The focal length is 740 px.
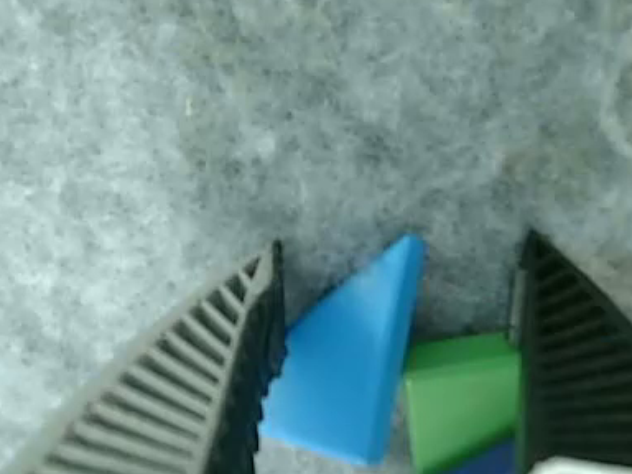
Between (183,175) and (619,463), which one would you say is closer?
(619,463)

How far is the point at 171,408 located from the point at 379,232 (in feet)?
0.134

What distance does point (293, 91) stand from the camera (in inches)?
4.20

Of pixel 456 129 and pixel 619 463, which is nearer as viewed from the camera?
pixel 619 463

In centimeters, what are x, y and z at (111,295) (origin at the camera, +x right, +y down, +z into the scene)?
(-3.2, 0.9, 12.1)

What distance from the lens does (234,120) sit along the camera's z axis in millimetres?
109

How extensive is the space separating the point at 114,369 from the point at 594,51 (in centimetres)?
7.8

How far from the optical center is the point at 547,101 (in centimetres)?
10.5

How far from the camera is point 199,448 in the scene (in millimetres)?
86

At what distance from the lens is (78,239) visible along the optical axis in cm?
11.7

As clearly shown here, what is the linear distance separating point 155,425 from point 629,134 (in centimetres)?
7.6

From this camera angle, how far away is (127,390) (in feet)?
0.307

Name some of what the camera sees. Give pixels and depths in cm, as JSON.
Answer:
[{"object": "light blue triangle", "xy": [351, 356], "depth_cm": 11.7}]

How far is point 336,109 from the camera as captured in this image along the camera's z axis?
107 millimetres

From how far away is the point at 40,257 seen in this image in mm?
119

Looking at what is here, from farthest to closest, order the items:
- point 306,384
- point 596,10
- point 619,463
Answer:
point 306,384 → point 596,10 → point 619,463

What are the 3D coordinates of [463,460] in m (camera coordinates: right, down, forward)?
(0.023, 0.035, 0.120)

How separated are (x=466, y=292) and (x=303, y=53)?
0.045 m
